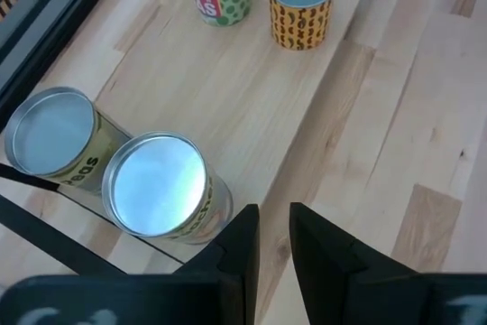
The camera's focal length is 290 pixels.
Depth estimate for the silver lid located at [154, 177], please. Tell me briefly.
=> 18.5 centimeters or so.
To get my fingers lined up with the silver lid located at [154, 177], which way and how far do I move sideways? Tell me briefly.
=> 6.8 centimeters left or so.
